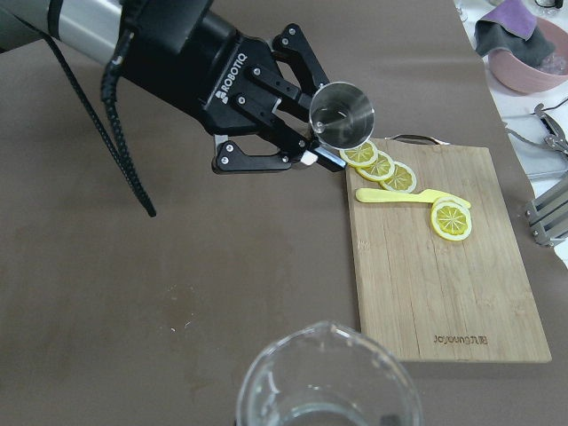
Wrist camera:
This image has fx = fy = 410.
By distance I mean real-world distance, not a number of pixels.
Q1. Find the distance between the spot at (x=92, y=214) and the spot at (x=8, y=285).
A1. 122mm

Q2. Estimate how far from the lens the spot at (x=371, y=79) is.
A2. 723mm

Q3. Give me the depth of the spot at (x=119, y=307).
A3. 478mm

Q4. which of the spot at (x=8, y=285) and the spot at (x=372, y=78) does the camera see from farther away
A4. the spot at (x=372, y=78)

